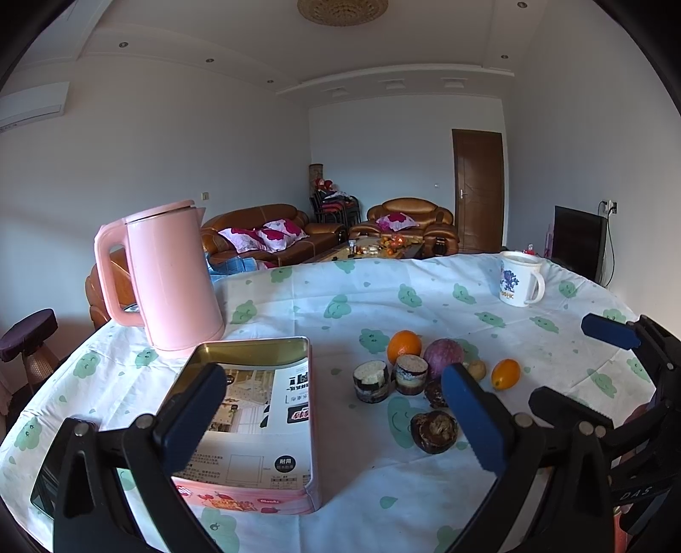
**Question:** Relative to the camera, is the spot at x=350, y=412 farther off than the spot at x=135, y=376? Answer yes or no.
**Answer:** No

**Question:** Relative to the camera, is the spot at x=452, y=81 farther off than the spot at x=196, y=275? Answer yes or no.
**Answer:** Yes

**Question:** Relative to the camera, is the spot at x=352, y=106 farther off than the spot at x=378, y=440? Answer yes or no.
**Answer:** Yes

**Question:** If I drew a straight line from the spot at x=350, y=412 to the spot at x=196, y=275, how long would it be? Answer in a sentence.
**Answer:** The actual distance between the spot at x=350, y=412 and the spot at x=196, y=275 is close to 28.7 cm.

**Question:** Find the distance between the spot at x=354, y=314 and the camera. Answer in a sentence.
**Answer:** The depth of the spot at x=354, y=314 is 45.3 cm.

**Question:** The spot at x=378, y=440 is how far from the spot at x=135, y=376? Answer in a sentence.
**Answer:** The estimated distance from the spot at x=378, y=440 to the spot at x=135, y=376 is 34.3 cm.

